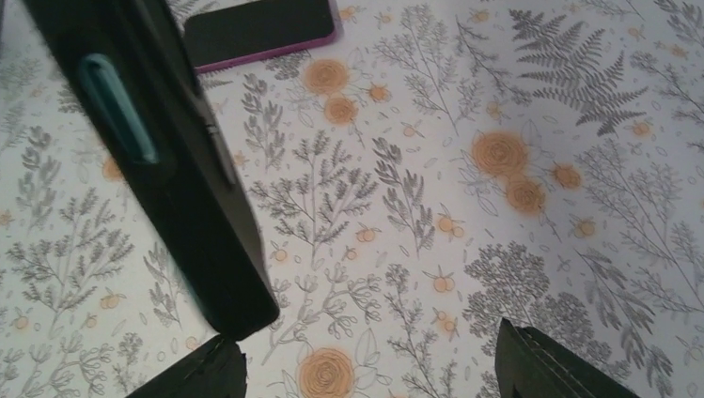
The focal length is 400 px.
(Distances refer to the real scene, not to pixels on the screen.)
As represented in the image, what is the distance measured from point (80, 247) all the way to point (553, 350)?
36.8 centimetres

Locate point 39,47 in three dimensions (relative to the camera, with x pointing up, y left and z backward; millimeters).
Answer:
(156, 321, -430)

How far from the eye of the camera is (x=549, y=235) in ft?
0.98

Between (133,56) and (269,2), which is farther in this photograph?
(269,2)

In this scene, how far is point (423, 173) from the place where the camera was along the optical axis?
331mm

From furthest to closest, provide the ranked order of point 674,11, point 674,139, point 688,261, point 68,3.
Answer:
point 674,11 → point 674,139 → point 688,261 → point 68,3

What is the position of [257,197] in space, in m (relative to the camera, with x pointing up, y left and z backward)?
(0.001, 0.078, -0.338)

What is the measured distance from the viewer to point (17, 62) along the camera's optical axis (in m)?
0.42

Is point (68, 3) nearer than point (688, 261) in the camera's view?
Yes

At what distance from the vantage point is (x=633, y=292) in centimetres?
27.7

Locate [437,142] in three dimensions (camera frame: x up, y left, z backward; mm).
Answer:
(48, -73, -341)

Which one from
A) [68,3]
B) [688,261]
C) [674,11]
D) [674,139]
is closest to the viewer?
[68,3]

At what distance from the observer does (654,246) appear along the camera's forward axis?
0.945ft

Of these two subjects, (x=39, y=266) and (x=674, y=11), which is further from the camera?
(x=674, y=11)

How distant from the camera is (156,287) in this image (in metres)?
0.32

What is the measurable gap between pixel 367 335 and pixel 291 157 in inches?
6.31

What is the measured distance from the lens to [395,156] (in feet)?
1.11

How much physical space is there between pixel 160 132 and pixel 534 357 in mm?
82

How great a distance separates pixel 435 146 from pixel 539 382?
277 mm

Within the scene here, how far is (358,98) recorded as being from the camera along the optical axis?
1.202 ft

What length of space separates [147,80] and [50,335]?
0.33 metres

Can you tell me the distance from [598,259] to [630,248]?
27 mm

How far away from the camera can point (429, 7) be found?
1.317ft
